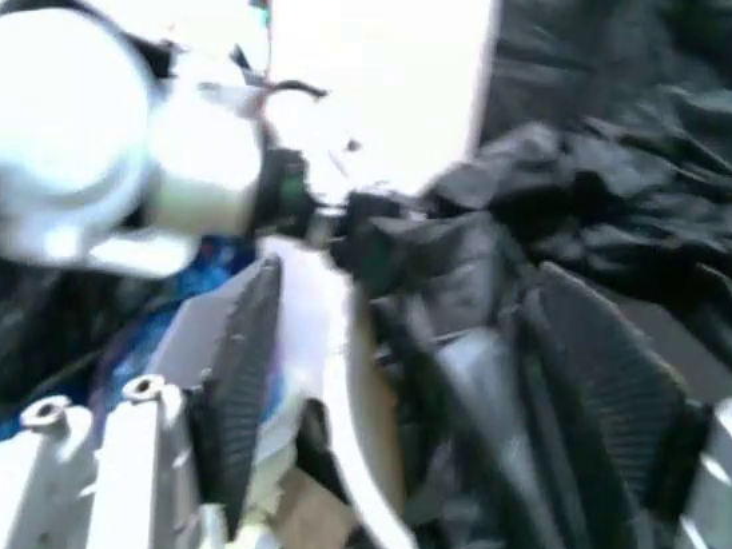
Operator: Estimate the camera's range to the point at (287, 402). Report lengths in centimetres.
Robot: I'd estimate 73.7 cm.
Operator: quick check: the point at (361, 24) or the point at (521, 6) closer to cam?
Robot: Closer: the point at (521, 6)
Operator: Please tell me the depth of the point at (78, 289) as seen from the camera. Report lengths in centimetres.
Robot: It's about 52.9 cm away.
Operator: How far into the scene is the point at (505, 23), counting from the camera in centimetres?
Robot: About 39.6 cm.
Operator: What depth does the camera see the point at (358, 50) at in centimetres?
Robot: 59.8 cm.
